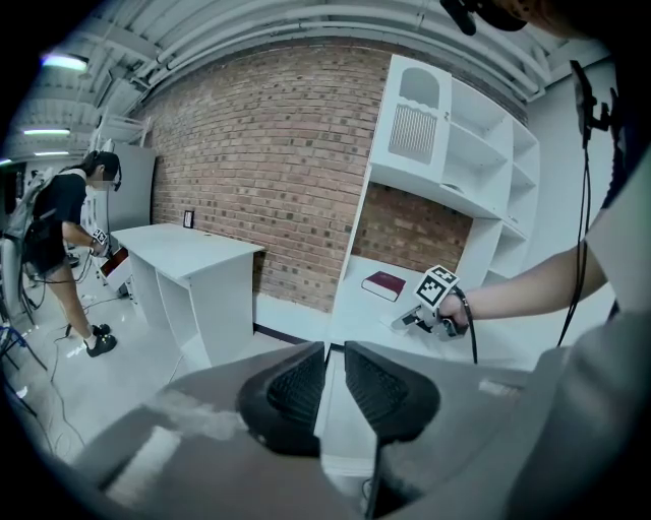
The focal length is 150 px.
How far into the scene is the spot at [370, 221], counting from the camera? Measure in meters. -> 0.884
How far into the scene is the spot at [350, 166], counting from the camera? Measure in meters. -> 0.811
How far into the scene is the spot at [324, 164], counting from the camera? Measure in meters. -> 0.826
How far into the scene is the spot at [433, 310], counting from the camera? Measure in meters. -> 0.283
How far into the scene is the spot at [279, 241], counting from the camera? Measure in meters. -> 1.000
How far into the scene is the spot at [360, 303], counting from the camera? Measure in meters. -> 0.537
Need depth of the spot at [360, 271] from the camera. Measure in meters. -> 0.864
